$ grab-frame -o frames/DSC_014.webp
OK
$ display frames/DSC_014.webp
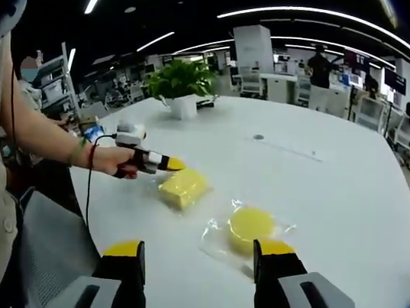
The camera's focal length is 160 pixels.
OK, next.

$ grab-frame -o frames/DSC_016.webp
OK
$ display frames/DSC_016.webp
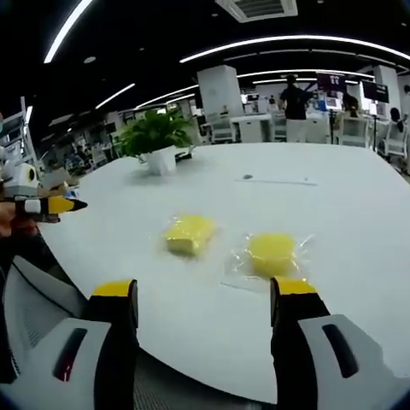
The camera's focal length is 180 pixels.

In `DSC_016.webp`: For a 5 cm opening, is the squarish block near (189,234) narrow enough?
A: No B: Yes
A: No
